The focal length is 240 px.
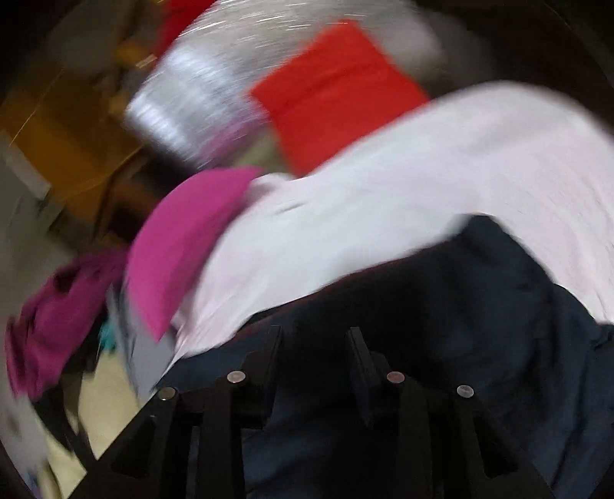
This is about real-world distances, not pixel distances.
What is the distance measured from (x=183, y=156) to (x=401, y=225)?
2.782ft

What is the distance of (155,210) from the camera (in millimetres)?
495

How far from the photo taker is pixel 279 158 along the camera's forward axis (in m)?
0.808

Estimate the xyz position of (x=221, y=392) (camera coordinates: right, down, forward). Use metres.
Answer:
(-0.030, 0.042, 0.068)

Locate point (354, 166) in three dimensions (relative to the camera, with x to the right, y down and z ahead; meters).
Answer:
(0.082, -0.190, 0.413)

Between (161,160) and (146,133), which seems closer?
(146,133)

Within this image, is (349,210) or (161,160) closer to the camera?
(349,210)

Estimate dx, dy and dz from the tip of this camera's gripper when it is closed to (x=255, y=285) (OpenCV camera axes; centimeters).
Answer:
(-10.1, -0.4, 29.3)

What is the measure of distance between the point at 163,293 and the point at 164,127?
0.663 meters

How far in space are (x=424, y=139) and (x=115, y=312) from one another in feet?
2.913

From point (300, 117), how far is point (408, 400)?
632mm

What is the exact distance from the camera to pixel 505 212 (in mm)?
182

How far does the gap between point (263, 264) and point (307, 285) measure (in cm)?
13.4

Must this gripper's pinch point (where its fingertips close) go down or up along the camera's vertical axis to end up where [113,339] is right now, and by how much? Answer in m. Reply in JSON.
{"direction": "down", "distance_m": 0.183}

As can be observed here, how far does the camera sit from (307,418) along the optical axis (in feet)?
0.460

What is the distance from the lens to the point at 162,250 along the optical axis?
15.64 inches

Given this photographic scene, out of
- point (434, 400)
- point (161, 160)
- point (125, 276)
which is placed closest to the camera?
point (434, 400)

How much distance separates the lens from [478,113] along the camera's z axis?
0.271 meters

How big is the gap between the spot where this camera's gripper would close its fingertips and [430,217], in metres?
0.207

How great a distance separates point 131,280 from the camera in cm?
44.6

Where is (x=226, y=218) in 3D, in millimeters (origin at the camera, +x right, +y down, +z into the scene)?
(-153, -90, 410)

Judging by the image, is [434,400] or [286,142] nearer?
[434,400]

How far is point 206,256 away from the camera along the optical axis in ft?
1.445

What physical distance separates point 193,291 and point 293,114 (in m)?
0.511

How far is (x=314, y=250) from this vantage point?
362mm

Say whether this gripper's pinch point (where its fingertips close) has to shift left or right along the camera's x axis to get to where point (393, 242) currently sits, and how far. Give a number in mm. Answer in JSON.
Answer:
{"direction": "right", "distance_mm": 97}

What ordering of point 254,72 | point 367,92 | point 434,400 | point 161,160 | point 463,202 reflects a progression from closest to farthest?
point 434,400 < point 463,202 < point 367,92 < point 254,72 < point 161,160
